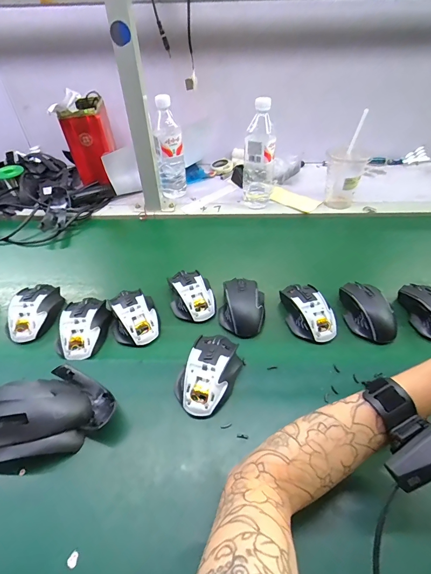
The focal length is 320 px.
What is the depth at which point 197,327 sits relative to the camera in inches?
20.42

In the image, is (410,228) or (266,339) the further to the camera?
(410,228)

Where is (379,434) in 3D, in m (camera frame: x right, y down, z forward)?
(0.160, 0.145, 0.312)

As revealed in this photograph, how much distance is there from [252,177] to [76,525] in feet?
2.235

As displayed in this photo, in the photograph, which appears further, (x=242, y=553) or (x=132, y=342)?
(x=132, y=342)

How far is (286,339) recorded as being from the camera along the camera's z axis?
1.650 ft

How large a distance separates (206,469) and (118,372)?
0.180 meters

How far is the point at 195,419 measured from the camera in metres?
0.404

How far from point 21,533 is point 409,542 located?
385 mm

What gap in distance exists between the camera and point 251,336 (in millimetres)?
505

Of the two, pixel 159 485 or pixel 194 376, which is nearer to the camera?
pixel 159 485

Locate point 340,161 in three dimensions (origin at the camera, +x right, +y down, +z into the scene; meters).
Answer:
(0.297, -0.300, 0.762)

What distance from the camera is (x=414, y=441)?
29.6 centimetres

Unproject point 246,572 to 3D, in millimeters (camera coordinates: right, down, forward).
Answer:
(19, 174, 195)

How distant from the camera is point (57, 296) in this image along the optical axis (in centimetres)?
56.6

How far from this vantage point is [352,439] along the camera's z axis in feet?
1.013

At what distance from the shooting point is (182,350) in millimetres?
479

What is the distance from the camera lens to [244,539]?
0.222m

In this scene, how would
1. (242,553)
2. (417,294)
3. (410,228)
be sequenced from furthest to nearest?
(410,228), (417,294), (242,553)

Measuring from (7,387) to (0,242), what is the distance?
1.418 ft

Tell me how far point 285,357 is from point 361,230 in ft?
1.388

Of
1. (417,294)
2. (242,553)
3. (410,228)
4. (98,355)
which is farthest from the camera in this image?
(410,228)

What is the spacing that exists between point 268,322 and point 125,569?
0.355m
